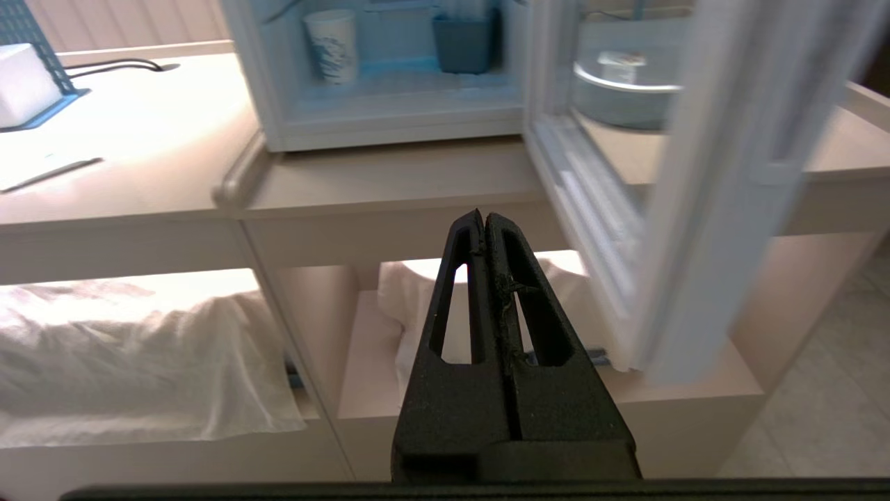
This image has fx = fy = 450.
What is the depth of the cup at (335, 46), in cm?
64.9
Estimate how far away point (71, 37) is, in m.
1.05
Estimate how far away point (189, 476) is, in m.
0.97
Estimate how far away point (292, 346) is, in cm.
72.2
